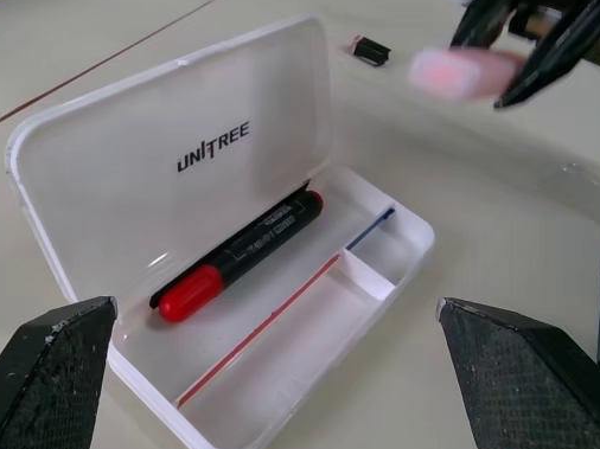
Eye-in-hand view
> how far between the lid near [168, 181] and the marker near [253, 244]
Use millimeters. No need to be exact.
The segment joining the lid near [168, 181] and the marker near [253, 244] has a length of 56 millimeters.
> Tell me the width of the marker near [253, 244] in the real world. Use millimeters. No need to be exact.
From the image, the width of the marker near [253, 244] is estimated at 19 millimeters.
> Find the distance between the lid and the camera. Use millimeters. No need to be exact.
The z-distance from the camera to the lid is 219 millimeters.
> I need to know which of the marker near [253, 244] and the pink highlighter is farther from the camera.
As for the marker near [253, 244] and the pink highlighter, the farther away is the marker.
